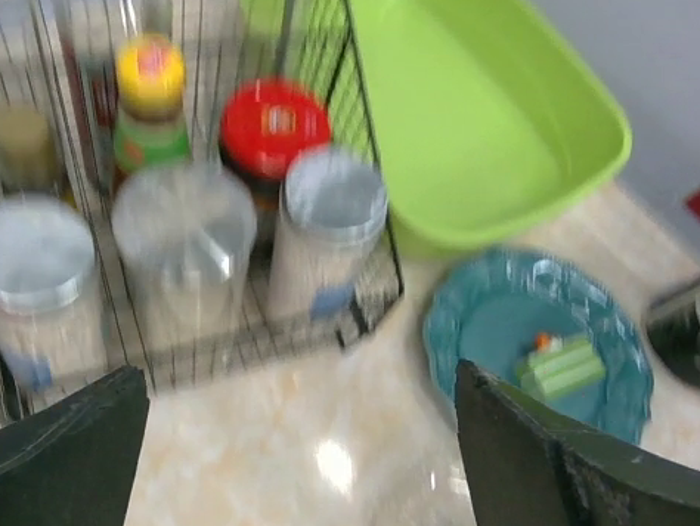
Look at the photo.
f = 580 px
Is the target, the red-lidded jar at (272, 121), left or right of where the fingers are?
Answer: left
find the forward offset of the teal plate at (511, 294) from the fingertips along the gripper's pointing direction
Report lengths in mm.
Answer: around 259 mm
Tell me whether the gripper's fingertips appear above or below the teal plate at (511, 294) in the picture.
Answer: below
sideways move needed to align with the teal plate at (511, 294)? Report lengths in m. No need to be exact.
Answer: right: 0.19 m
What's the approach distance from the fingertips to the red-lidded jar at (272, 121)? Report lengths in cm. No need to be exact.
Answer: around 22 cm
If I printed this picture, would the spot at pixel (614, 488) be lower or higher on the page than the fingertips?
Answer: lower
